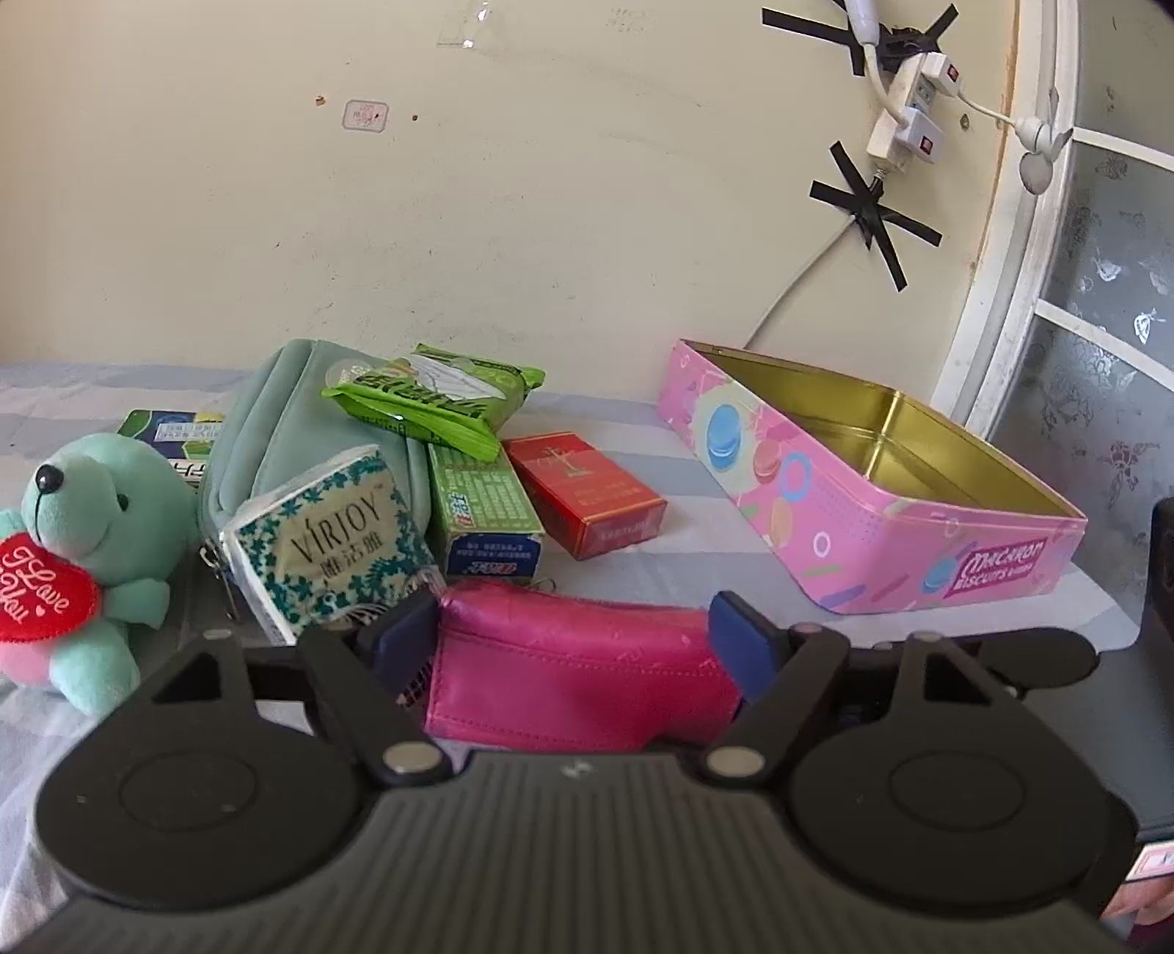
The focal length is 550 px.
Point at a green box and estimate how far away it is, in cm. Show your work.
Pixel: (486, 528)
Edges: (433, 512), (535, 512)
Size in the image = 535 - 433 = 102 px
Actual size ≈ 4.3 cm
Distance from the camera = focal length × actual size / size in the image = 550 × 4.3 / 102 = 23.2 cm
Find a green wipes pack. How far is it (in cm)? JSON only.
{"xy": [434, 395], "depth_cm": 26.5}
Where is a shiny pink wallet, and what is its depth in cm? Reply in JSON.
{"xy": [536, 671], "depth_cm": 14.2}
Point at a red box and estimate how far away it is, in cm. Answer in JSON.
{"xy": [588, 501], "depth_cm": 27.1}
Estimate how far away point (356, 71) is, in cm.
31.2
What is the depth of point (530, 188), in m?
0.403
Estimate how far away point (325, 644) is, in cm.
8.8
